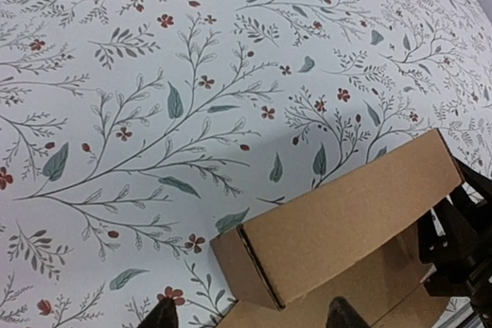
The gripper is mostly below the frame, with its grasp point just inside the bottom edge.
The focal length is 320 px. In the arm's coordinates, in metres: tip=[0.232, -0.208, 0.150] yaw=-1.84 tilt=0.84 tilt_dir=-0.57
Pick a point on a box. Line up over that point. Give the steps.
Box: at (342, 240)
Where the gripper would land: (189, 283)
Gap right in the image ≈ 0.072 m
Gap up in the image ≈ 0.028 m
Image right, in the arm's axes = (cos(yaw), sin(yaw)) = (cos(-1.84), sin(-1.84)) = (-0.266, -0.964)
Image up, in the arm's axes = (-sin(yaw), cos(yaw)) = (0.964, -0.266)
Move = gap right × image right + gap up × image up = 0.072 × (-0.266, -0.964) + 0.028 × (0.964, -0.266) = (0.008, -0.077) m
Goal = tip + move = (0.232, -0.208) + (0.008, -0.077) = (0.240, -0.285) m
Distance to move = √(0.008² + (-0.077)²) = 0.077 m
Lined up already (within 0.02 m)? 0.077 ≥ 0.02, so no
